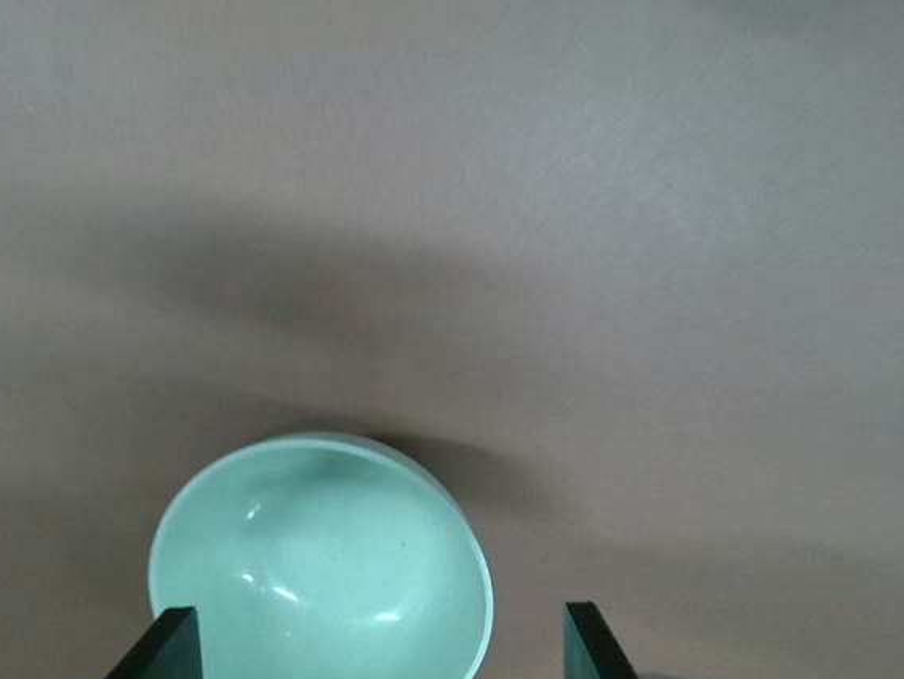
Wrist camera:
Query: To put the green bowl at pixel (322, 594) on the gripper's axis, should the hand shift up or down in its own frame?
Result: Down
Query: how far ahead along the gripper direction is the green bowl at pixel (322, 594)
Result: About 0.117 m
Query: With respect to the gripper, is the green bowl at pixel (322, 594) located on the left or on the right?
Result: Left
